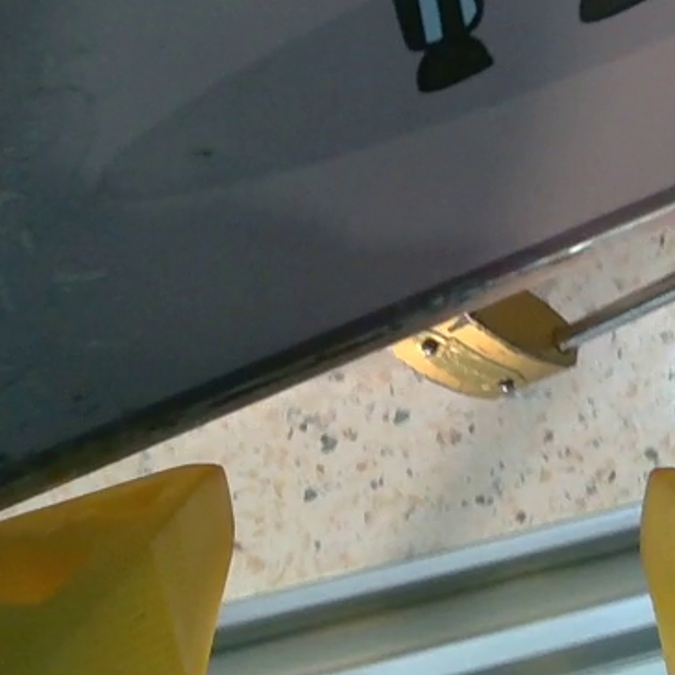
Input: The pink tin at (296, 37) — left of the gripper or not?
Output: yes
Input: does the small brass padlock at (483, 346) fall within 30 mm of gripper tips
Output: no
